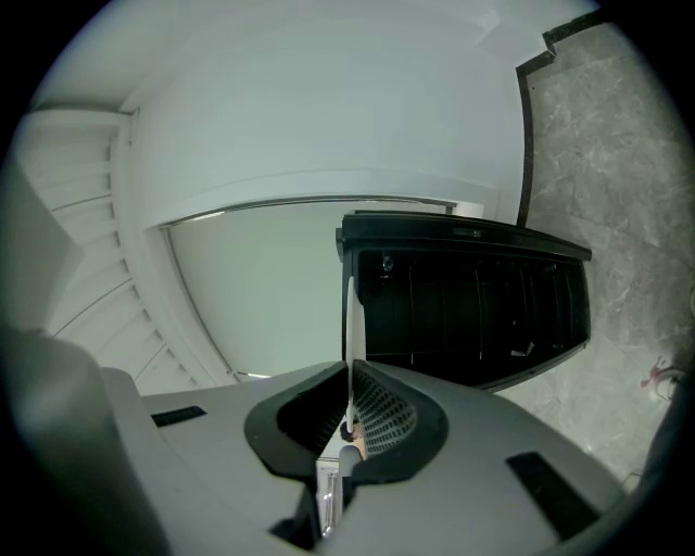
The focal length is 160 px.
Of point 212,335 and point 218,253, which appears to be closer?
point 218,253

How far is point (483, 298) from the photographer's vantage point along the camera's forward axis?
0.62 metres

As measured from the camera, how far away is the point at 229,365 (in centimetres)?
161.4

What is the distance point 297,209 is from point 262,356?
1.50 metres

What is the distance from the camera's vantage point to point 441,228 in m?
0.33

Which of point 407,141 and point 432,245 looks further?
point 407,141

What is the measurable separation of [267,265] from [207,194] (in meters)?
0.59

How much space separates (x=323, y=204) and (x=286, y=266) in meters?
0.49

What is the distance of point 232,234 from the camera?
3.181 ft

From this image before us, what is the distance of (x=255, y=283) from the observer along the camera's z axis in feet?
3.74

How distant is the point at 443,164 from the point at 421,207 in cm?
32.6

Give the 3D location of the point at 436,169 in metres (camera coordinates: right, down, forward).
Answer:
(0.406, -0.521, 0.632)

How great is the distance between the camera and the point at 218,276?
3.620 feet

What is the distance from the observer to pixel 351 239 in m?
0.28

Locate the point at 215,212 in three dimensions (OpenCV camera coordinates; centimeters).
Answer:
(-90.9, -45.7, 86.9)

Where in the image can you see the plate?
[350, 327]

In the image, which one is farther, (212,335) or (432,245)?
(212,335)

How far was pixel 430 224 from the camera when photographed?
1.061ft
